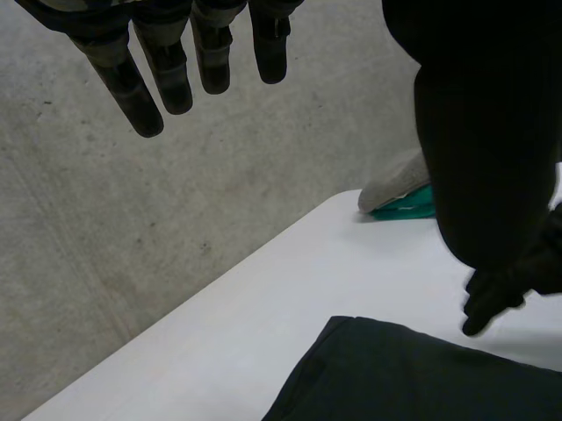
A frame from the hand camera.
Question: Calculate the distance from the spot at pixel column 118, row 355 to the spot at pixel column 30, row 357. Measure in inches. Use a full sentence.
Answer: From the spot at pixel column 118, row 355 to the spot at pixel column 30, row 357 it is 5.0 inches.

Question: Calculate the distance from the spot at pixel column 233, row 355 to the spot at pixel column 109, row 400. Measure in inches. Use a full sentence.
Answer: From the spot at pixel column 233, row 355 to the spot at pixel column 109, row 400 it is 7.4 inches.

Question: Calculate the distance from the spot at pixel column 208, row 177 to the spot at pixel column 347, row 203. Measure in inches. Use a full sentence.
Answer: From the spot at pixel column 208, row 177 to the spot at pixel column 347, row 203 it is 13.3 inches.

